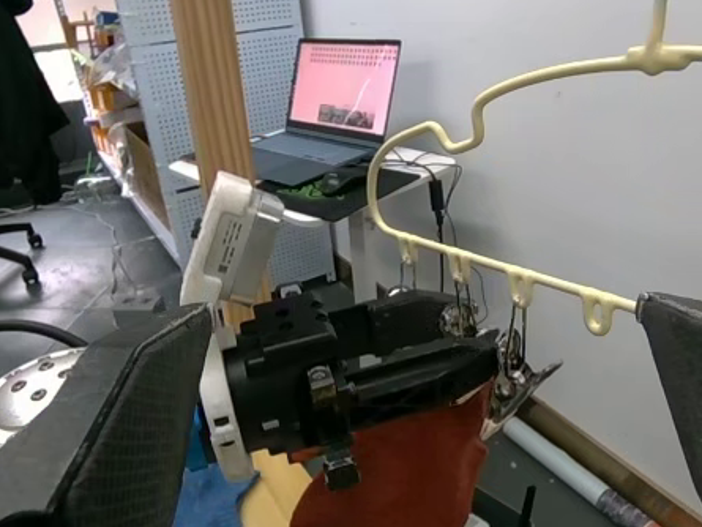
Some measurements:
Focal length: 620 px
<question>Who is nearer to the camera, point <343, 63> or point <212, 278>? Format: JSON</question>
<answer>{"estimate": "point <212, 278>"}</answer>
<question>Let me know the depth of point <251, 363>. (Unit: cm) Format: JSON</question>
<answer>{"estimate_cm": 22.6}</answer>
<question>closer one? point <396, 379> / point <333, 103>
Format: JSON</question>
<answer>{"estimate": "point <396, 379>"}</answer>
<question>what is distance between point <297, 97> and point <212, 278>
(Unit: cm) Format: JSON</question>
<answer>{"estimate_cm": 133.9}</answer>
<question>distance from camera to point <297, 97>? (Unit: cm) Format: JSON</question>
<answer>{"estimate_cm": 151.3}</answer>
